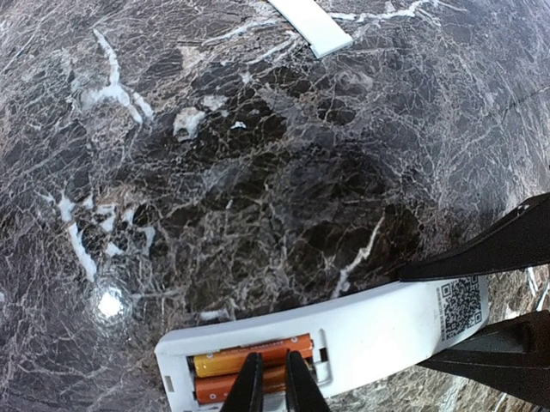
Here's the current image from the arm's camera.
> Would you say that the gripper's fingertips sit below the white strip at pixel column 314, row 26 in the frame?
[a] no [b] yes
b
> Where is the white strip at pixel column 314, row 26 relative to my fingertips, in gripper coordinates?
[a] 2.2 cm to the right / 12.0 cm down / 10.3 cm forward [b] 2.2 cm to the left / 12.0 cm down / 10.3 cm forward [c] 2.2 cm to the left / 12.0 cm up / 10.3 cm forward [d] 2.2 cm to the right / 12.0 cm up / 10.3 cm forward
d
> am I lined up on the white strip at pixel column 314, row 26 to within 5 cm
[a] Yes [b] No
b
